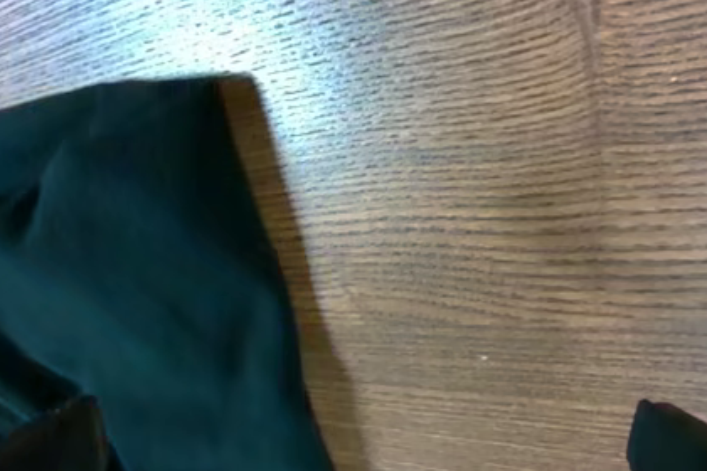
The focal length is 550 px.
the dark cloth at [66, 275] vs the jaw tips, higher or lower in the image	higher
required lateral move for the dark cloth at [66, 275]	left
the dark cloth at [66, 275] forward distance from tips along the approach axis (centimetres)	7.3
